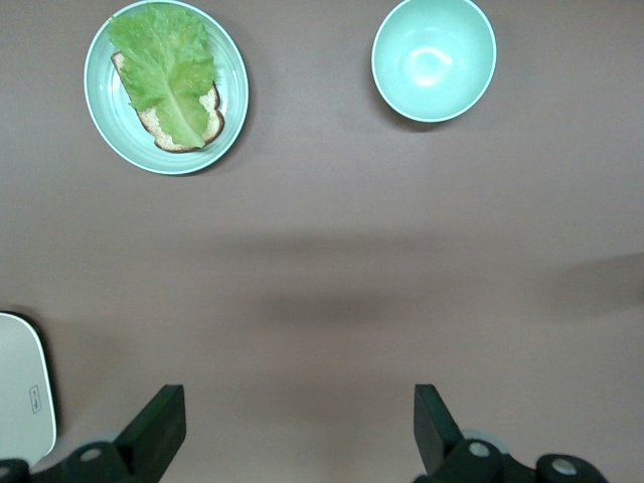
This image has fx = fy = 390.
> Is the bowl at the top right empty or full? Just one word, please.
Empty
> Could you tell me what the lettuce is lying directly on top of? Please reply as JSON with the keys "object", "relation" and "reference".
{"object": "lettuce", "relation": "on", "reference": "slice of bread"}
> Report the horizontal and vertical correction that brings the gripper in line with the pale green bowl near (434, 57). A rough figure will do.
0.14 m right / 0.26 m up
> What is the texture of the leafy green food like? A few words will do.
Ruffled, with crinkly edges
